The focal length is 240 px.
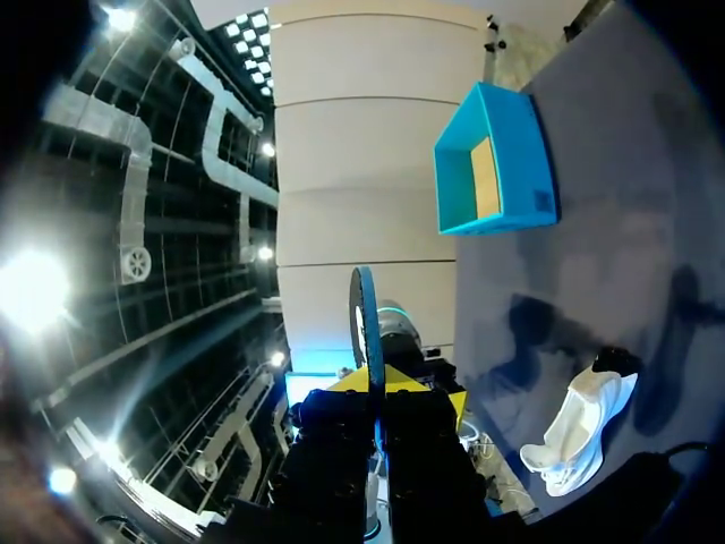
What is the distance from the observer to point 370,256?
1941 mm

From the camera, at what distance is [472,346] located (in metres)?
0.798

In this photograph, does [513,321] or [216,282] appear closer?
[513,321]

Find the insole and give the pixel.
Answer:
[365,319]

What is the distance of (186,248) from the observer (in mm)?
3131

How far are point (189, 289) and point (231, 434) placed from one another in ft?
9.251

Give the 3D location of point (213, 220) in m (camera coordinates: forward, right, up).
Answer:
(3.734, -3.209, 1.131)

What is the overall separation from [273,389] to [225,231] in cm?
390.2

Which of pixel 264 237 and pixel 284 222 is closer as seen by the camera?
pixel 284 222

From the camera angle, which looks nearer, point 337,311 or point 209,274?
point 337,311

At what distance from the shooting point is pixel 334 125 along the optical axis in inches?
64.30

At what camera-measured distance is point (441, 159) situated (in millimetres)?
691

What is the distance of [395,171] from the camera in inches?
71.18

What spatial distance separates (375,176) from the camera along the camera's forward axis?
1.817 metres

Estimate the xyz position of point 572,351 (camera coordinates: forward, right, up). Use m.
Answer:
(0.321, 0.363, -0.137)

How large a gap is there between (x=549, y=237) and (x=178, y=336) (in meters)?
4.503

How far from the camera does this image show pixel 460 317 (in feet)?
3.052

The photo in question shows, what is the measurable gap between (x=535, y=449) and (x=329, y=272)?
1.856 metres
